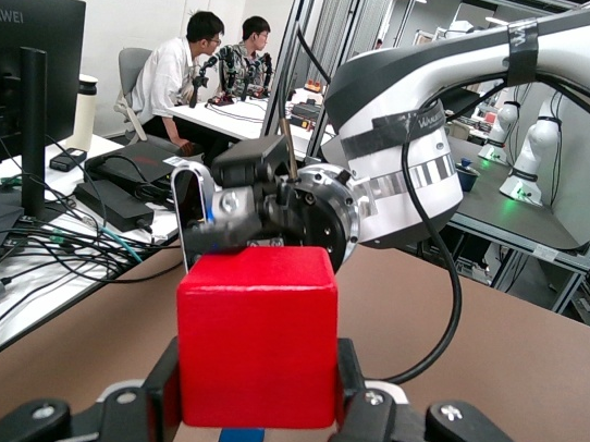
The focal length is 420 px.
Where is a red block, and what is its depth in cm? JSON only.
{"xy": [256, 307], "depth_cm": 12.7}
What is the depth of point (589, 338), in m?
1.057
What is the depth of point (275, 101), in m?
1.182
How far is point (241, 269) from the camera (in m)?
0.142
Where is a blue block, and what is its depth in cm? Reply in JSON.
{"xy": [242, 440], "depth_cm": 50.8}
